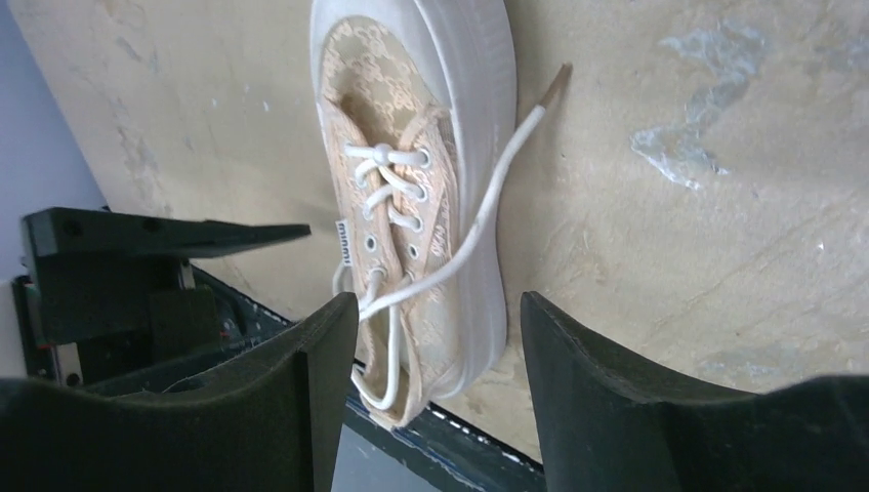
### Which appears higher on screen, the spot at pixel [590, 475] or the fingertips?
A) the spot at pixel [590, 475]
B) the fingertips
B)

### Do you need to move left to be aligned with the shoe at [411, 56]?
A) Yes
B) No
A)

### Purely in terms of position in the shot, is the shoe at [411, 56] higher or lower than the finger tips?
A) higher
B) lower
A)

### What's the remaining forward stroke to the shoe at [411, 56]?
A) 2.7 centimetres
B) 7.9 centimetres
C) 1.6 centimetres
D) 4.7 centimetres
B)

